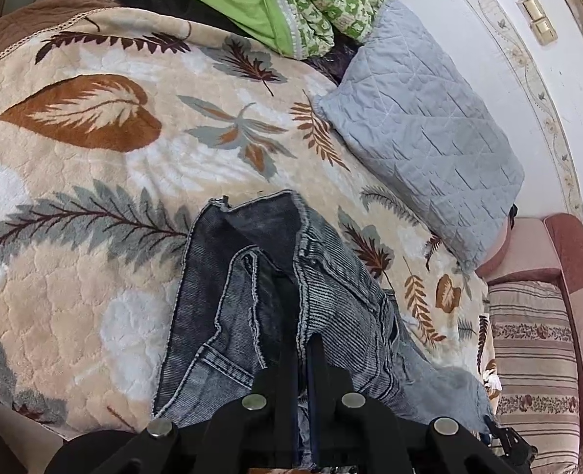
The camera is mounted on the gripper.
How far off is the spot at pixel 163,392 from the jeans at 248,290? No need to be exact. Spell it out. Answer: ten centimetres
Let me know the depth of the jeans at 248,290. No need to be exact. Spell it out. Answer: twenty-three centimetres
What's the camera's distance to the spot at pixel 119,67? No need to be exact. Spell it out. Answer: twenty-six centimetres
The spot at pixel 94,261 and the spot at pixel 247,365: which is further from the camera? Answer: the spot at pixel 247,365
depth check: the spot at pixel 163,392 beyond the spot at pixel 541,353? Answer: no
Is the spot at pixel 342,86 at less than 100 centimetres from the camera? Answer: yes
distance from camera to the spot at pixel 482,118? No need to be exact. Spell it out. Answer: sixty centimetres
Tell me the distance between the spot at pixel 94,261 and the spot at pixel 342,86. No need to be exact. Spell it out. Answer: fifty-nine centimetres
